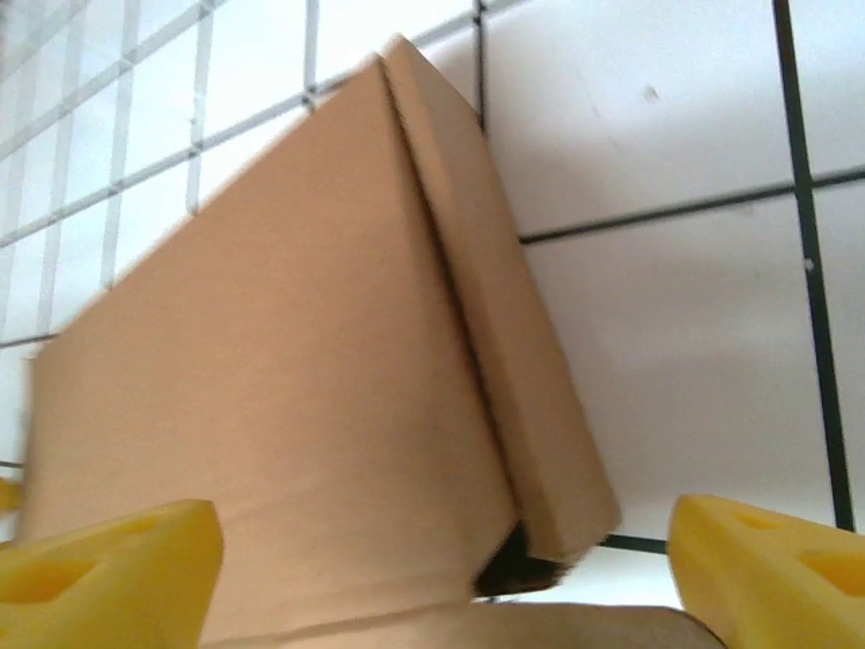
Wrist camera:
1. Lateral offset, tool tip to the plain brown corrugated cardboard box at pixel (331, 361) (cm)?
left 3.2 cm
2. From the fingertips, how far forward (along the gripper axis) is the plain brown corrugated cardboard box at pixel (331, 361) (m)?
0.068 m
